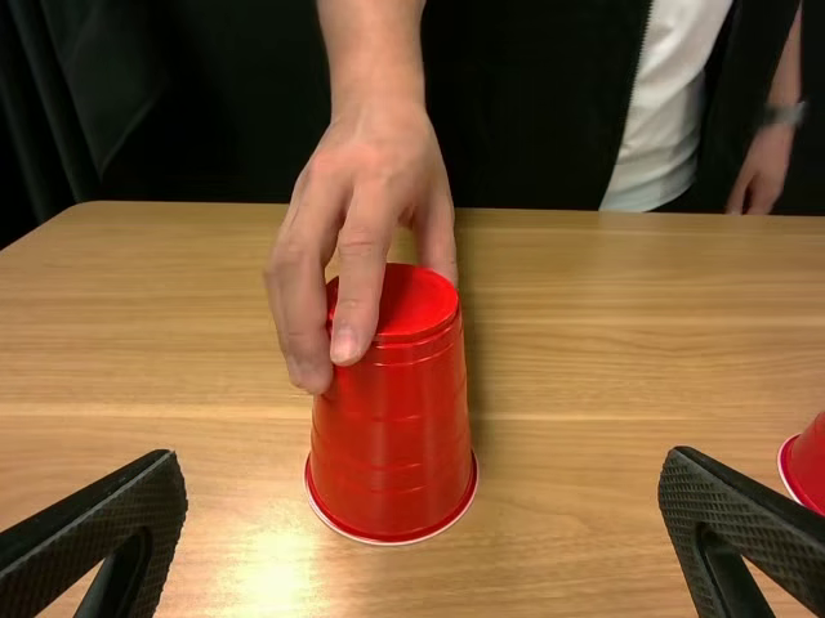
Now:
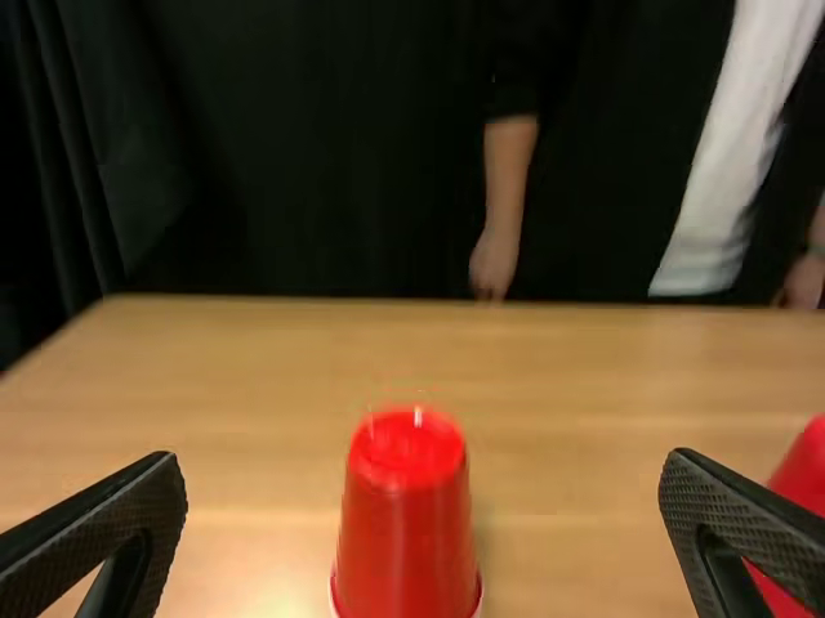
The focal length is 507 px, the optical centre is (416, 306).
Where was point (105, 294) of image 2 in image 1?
[77, 202]
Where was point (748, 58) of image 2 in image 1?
out of view
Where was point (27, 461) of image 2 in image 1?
out of view
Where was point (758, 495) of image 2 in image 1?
on the gripper
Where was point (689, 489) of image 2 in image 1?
on the gripper
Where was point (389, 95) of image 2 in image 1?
out of view
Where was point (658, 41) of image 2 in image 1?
out of view
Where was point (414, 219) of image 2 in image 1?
hidden
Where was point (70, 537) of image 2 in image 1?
on the gripper
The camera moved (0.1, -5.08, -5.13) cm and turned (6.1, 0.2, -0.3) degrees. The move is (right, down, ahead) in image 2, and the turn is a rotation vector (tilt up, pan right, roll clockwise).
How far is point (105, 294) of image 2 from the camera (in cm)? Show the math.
Match in image 1: (77, 202)
Lens distortion: small
With the camera's turn undone = (77, 202) rotated by (-6.1, -0.2, 0.3) degrees = (80, 255)
Disparity in y = 255 - 294 = -39 px
Pixels from centre = 255 - 306 = -51 px
Depth = (focal length × move down - pixels from centre × move ahead) / disparity = (507 × (-5.08) - (-51) × (-5.13)) / (-39) = (-2575.56 - 261.63) / (-39) = -2837.19 / (-39) = 72.7 cm
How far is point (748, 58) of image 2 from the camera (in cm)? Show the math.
Match in image 1: out of view, so can't triangulate
Depth by eye ≈ 59.5 cm
